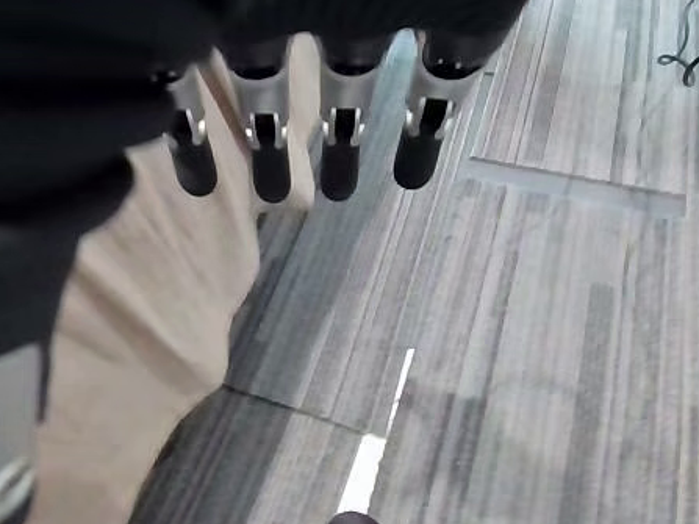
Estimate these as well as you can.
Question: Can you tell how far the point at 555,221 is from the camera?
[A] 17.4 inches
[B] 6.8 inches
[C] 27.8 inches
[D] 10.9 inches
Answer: C

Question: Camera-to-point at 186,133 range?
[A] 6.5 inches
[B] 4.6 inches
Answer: A

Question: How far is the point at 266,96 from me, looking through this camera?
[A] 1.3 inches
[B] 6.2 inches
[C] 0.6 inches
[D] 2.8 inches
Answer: B

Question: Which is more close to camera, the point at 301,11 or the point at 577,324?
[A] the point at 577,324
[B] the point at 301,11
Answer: B

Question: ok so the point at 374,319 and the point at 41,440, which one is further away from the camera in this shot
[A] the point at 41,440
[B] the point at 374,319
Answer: B

